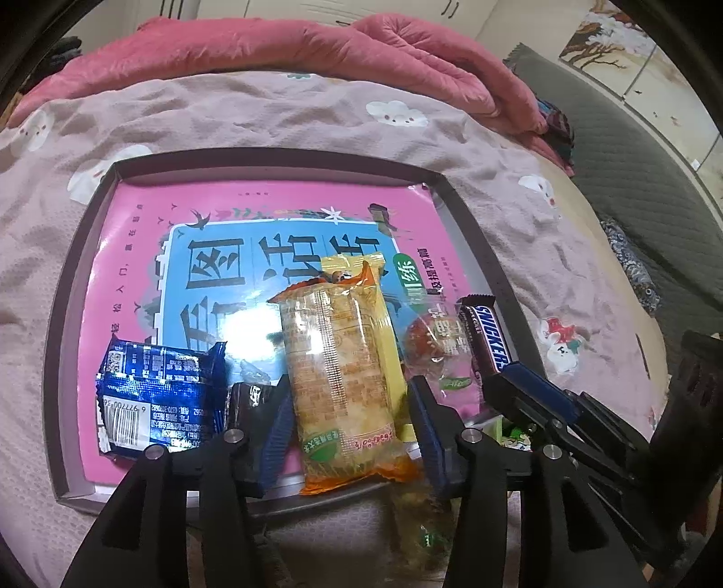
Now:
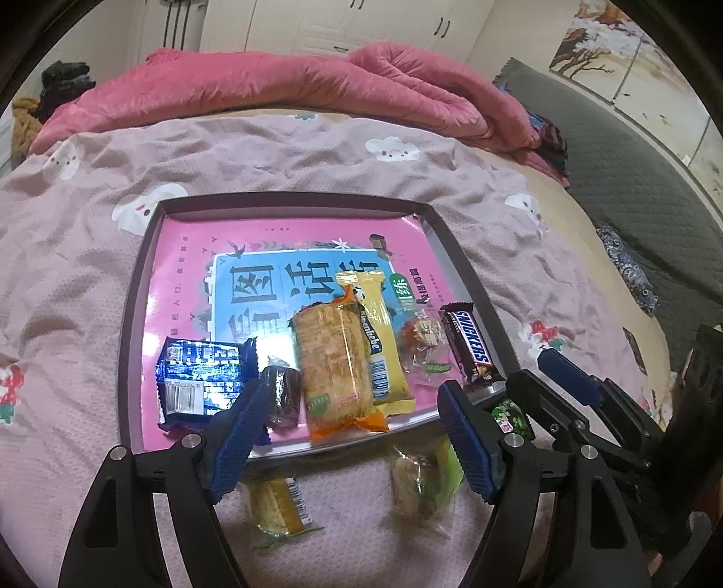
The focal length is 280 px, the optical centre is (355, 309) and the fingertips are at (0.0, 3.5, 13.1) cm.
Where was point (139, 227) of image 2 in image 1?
[92, 196]
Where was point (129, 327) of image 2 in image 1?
[61, 321]
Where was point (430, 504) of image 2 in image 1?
[440, 556]
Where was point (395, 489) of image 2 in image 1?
[396, 538]
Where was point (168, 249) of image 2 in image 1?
[118, 220]
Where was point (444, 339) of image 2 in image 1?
[465, 345]
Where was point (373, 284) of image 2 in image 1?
[374, 267]
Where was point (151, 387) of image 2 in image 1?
[90, 401]
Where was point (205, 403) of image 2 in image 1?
[152, 435]
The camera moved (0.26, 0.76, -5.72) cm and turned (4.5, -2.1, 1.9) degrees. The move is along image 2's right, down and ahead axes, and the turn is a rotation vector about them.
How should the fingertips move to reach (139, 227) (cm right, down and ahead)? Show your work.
In image 1: (92, 196)
Lens distortion: too large to triangulate
Depth by eye: about 20.4 cm
Right of the camera: about -21.1 cm
Down from the camera: about -8.0 cm
From the fingertips = (right, down, depth) - fingertips = (-21.1, -8.0, 20.4) - (0.0, 3.5, 13.1) = (-21.1, -11.5, 7.3) cm
Between the fingers? no
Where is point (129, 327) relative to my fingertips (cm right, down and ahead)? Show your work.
In image 1: (61, 321)
Lens distortion: too large to triangulate
Depth by eye: about 14.6 cm
Right of the camera: about -15.6 cm
Down from the camera: about 1.2 cm
From the fingertips = (right, down, depth) - fingertips = (-15.6, 1.2, 14.6) - (0.0, 3.5, 13.1) = (-15.6, -2.3, 1.5) cm
Between the fingers? no
